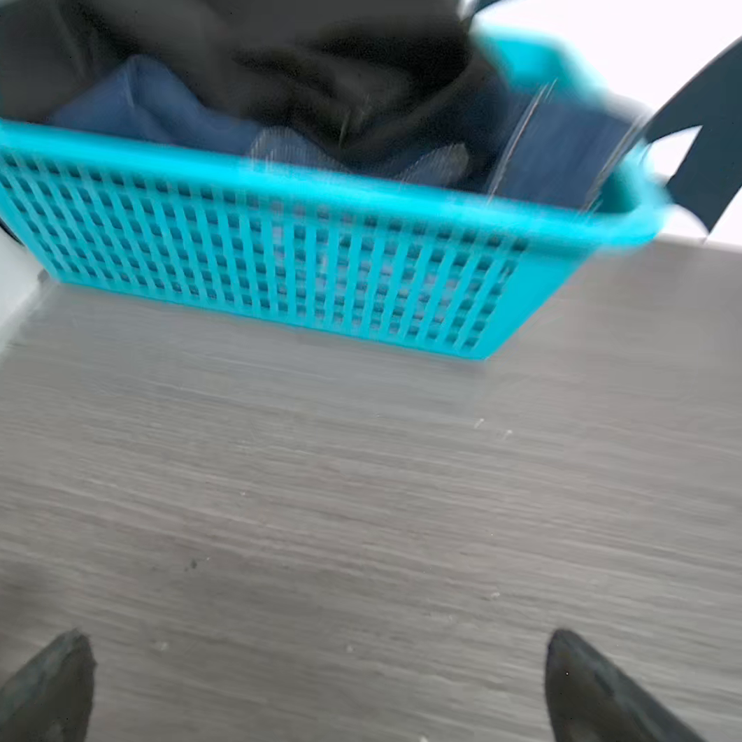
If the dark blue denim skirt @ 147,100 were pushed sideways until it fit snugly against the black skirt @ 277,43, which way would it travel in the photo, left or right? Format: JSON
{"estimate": "right"}
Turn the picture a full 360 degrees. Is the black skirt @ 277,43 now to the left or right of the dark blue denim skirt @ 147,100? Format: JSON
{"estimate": "right"}
